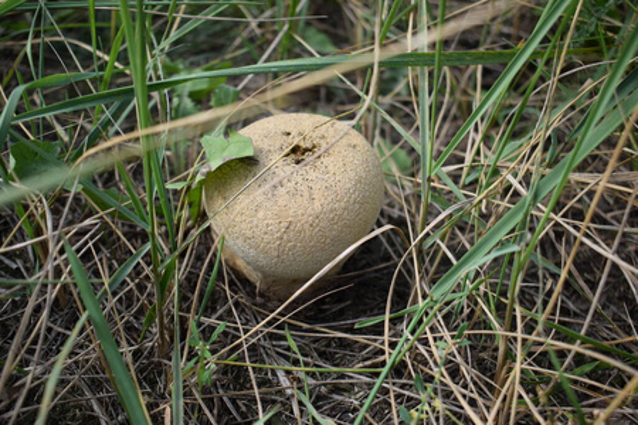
Does the camera see the green leaf at [226, 149] at a greater distance than the point at [234, 275]?
Answer: No.
Please tell me the depth of the puffball mushroom at [294, 200] as seen from the camera. Report lengths in meters.
Answer: Roughly 0.373 m.
The green grass blade at [278, 67] — depth in meters?
Answer: Roughly 0.373 m.
What's the depth to the point at [265, 148] in meters?
Answer: Roughly 0.394 m.
Please verify whether the lens is less than 0.7 m from the point at [216, 145].
Answer: Yes.
